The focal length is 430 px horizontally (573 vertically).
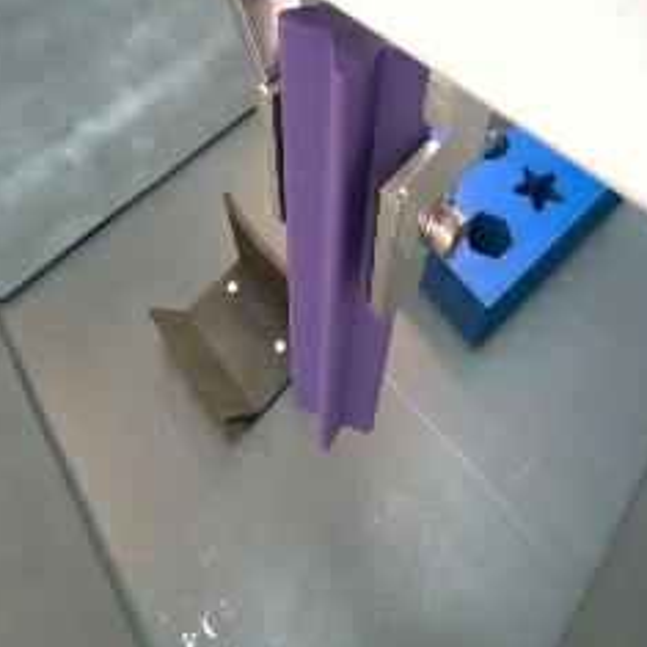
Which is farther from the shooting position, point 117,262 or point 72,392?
point 117,262

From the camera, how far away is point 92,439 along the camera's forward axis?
0.38 meters

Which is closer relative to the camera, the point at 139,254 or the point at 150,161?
the point at 139,254

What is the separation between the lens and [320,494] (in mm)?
348

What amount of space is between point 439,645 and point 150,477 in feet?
0.82

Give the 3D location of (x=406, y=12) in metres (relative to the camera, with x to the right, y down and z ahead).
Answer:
(0.014, -0.040, 0.072)

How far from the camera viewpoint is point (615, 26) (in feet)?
0.18

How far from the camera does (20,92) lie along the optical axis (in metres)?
0.46

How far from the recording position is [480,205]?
0.40 metres

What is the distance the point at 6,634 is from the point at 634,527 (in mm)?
426

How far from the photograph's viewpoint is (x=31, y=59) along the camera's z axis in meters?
0.47

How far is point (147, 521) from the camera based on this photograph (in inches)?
13.73

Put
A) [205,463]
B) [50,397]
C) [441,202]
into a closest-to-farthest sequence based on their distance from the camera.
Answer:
[441,202] < [205,463] < [50,397]

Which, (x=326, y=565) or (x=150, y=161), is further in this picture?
(x=150, y=161)

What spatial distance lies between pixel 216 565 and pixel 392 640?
5.42 inches

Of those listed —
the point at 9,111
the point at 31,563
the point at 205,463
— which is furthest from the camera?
the point at 9,111

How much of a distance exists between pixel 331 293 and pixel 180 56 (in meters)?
0.49

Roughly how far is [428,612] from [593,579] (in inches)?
4.75

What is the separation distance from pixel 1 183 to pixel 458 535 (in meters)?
0.52

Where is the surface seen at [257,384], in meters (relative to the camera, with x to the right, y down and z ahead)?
(-0.060, 0.041, 0.388)

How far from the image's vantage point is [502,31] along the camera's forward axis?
0.208 feet

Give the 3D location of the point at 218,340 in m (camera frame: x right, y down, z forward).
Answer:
(-0.100, 0.012, 0.410)

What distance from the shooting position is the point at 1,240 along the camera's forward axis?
17.92 inches
